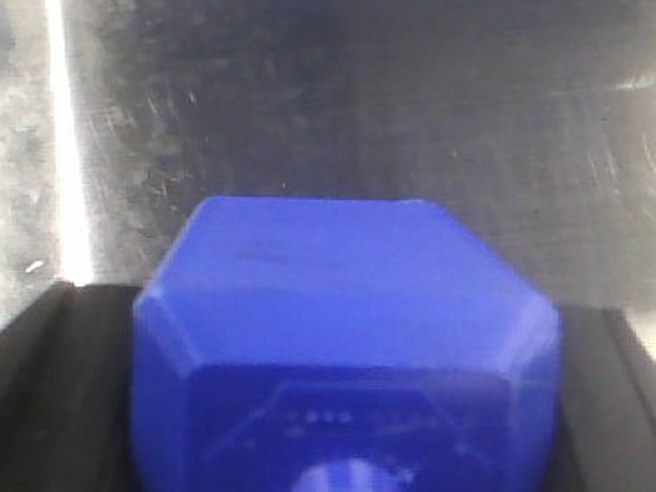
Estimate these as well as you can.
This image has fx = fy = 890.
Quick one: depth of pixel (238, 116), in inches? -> 14.5 in
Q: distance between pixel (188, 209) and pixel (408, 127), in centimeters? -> 9.8 cm
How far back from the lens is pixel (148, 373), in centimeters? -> 8.9 cm
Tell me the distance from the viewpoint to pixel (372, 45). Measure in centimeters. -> 38.5 cm
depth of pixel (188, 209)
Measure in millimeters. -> 345 mm
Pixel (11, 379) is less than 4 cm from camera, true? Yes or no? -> no
